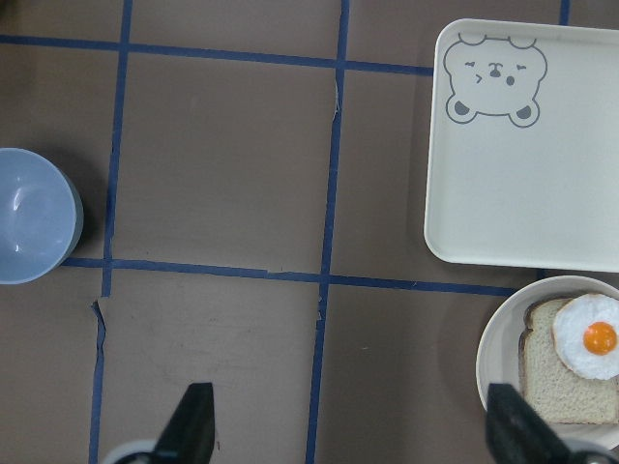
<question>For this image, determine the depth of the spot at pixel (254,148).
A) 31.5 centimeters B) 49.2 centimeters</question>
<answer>B</answer>
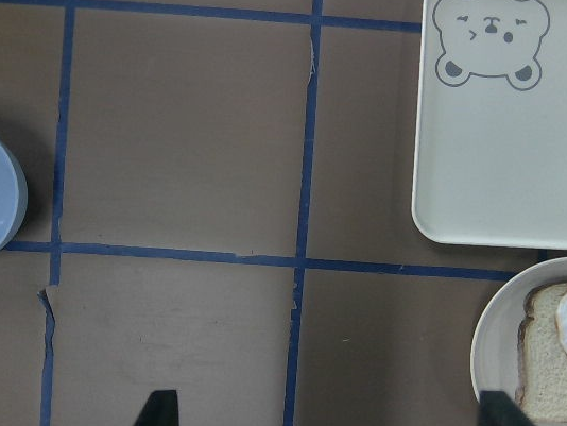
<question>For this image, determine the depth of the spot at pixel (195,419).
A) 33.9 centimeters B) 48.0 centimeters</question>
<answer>B</answer>
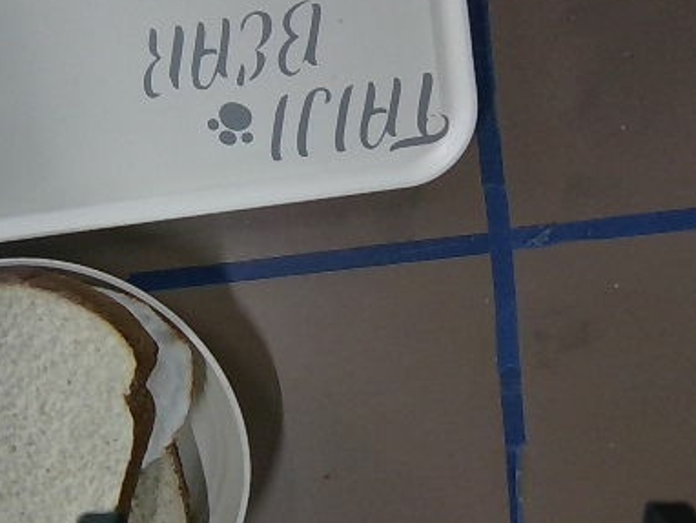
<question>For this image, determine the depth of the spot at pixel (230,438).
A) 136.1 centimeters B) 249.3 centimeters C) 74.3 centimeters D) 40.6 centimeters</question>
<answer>D</answer>
